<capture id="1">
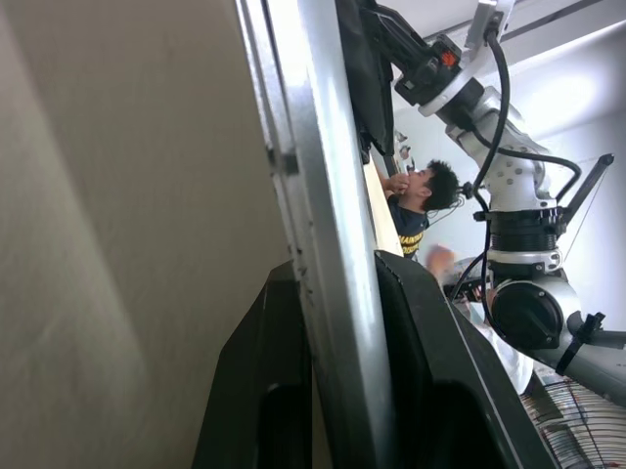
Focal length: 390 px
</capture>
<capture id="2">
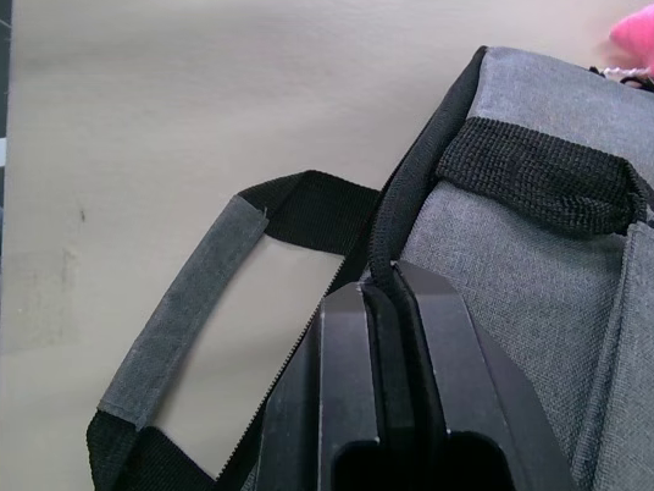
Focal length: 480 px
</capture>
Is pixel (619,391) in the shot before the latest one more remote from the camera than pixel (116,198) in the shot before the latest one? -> Yes.
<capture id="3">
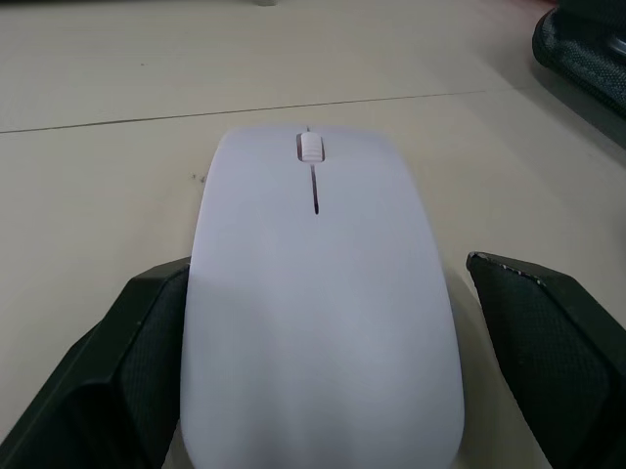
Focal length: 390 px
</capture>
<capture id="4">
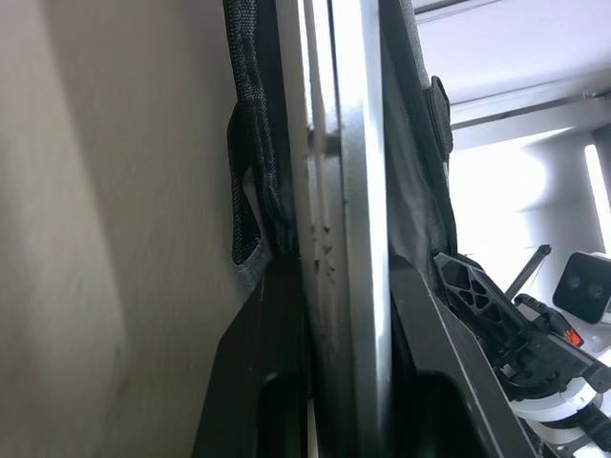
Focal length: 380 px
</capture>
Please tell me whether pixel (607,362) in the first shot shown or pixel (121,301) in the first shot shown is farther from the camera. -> Pixel (607,362) in the first shot shown, I'd say.
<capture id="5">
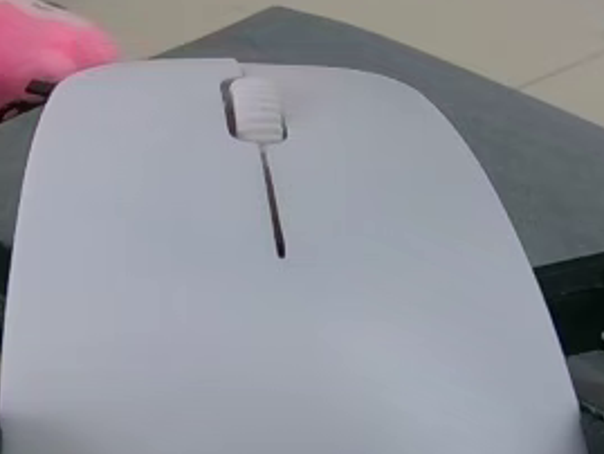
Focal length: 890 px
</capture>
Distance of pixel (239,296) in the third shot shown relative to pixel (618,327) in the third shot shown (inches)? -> It's about 3 inches.
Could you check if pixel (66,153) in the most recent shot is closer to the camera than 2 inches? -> No.
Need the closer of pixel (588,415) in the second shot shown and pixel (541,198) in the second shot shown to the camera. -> Pixel (588,415) in the second shot shown is nearer.
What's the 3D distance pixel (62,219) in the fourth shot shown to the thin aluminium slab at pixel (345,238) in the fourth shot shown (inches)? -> I get 2 inches.
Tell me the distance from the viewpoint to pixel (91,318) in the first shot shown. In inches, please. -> Pixel (91,318) in the first shot shown sits about 3 inches away.
